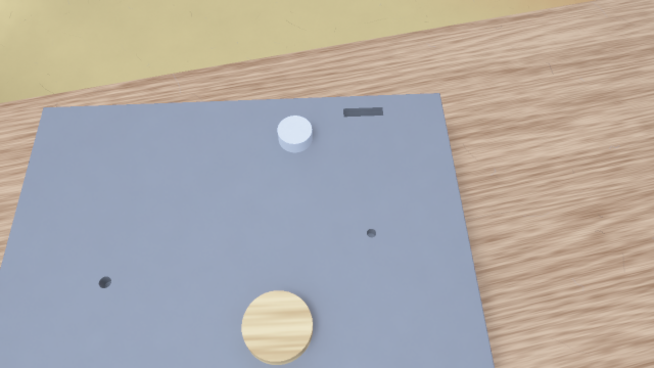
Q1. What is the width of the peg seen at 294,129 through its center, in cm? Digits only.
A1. 1.7

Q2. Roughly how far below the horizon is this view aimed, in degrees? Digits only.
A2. 61

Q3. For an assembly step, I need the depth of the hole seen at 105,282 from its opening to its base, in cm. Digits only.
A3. 0.6

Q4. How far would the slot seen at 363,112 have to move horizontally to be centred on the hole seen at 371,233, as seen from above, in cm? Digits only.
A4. 6.8

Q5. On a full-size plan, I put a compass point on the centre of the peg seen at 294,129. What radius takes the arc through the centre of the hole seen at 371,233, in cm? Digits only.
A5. 6.2

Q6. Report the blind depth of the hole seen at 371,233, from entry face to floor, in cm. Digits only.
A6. 0.5

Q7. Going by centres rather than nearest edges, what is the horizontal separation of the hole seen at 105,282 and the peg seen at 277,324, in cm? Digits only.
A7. 7.7

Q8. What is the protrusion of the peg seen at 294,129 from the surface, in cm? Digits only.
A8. 0.8

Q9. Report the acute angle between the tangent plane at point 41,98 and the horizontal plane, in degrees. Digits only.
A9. 2

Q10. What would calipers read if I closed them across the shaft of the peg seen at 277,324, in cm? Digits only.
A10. 2.8

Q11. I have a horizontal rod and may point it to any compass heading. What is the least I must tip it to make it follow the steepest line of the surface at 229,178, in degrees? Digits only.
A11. 0

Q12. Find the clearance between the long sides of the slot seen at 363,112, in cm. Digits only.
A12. 0.5

